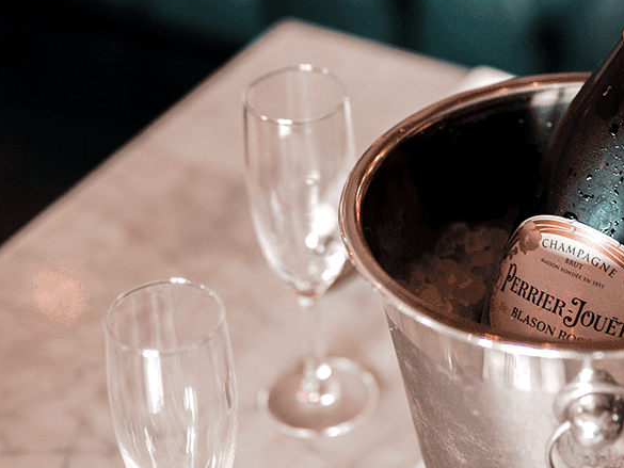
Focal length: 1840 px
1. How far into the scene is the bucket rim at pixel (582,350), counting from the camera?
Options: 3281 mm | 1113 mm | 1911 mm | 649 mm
649 mm
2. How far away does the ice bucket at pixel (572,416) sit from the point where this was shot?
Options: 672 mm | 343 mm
672 mm
